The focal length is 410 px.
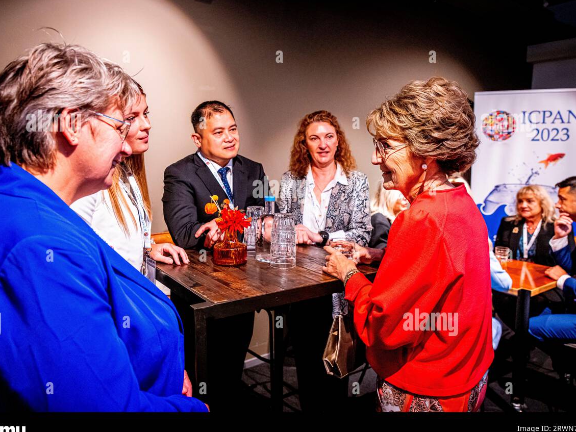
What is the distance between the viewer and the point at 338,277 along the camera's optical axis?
1631 millimetres

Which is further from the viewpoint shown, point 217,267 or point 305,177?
point 305,177

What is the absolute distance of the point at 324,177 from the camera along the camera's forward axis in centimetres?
281

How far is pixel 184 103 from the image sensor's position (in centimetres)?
314

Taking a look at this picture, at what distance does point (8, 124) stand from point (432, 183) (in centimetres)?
121

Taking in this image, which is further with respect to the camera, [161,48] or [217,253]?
[161,48]

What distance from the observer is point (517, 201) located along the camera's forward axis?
161 inches

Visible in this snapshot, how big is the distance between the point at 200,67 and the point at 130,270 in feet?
8.36

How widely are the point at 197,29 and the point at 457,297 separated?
9.11 ft

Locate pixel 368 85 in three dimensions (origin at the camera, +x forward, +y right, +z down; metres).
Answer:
(4.25, 0.83, -1.35)

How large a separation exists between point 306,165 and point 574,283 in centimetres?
194

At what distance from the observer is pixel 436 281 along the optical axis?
125 centimetres

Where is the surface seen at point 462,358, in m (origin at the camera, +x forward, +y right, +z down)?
(1.36, 0.57, 0.47)

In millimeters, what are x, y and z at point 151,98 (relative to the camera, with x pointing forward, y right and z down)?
(2965, -993, -859)

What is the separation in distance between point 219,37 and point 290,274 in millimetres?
2331

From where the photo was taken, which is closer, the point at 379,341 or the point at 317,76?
the point at 379,341

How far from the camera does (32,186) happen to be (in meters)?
0.79

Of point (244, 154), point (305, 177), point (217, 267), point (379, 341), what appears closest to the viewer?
point (379, 341)

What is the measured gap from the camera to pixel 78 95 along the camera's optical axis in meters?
0.84

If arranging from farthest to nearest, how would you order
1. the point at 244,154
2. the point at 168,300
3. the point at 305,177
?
the point at 244,154 > the point at 305,177 > the point at 168,300

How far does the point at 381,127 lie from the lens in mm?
1438

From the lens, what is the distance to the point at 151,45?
2924 mm

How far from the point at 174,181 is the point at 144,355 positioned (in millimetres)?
1562
